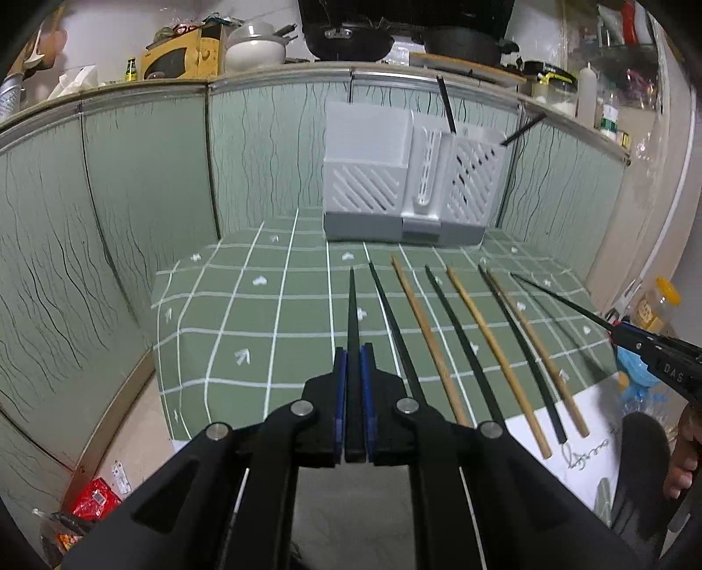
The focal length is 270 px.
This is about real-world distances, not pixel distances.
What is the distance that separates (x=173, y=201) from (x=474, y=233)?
0.746m

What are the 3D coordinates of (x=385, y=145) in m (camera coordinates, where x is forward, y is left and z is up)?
(0.297, -0.043, 0.180)

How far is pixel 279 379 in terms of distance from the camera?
184 millimetres

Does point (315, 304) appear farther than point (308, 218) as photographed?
No

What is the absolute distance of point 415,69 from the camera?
0.489m

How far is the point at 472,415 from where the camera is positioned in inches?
6.65

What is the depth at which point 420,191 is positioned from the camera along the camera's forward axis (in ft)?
1.071

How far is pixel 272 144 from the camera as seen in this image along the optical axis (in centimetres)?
66.1

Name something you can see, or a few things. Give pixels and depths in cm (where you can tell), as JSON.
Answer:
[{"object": "green checked tablecloth", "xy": [245, 324], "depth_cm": 22.3}, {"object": "black chopstick", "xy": [352, 307]}, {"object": "white slotted plastic utensil holder", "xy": [407, 183], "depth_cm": 32.0}]

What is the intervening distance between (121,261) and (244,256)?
1.461 feet

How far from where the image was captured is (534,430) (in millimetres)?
150

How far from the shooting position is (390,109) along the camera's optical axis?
274 millimetres

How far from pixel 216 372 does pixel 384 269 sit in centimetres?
20.8

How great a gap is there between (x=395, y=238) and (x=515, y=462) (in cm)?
32.9

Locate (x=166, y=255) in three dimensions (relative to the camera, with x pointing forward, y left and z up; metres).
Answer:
(0.634, 0.525, 0.100)

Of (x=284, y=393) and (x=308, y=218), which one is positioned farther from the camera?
(x=308, y=218)

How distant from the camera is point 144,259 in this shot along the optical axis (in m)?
0.547

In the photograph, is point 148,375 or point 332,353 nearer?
point 332,353
